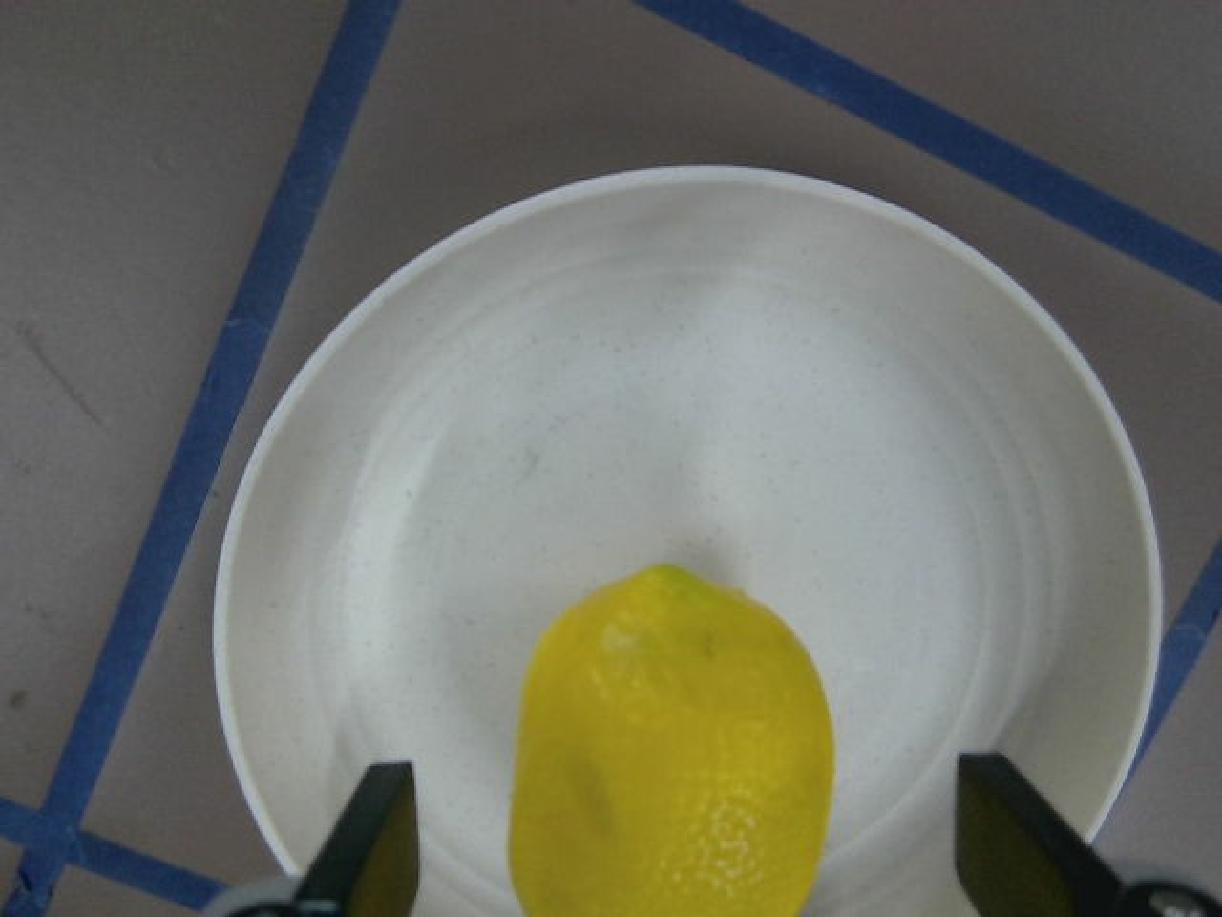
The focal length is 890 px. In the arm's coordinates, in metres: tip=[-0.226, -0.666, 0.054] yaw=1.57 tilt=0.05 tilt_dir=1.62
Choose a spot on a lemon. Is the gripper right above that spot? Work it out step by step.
Lemon: at (673, 765)
Going straight down, the gripper lands at: (680, 778)
Offset right in the picture ≈ -0.003 m
Offset up in the picture ≈ 0.007 m
Picture right, in the arm's axes = (cos(yaw), sin(yaw)) = (cos(1.57), sin(1.57)) = (0.001, 1.000)
Picture up, in the arm's axes = (-sin(yaw), cos(yaw)) = (-1.000, 0.001)
Move = offset right × picture right + offset up × picture up = -0.003 × (0.001, 1.000) + 0.007 × (-1.000, 0.001) = (-0.007, -0.003) m
New position = tip + move = (-0.226, -0.666) + (-0.007, -0.003) = (-0.233, -0.669) m
Distance to move = √((-0.007)² + (-0.003)²) = 0.008 m
Lined up (within 0.02 m)? 0.008 < 0.02, so yes
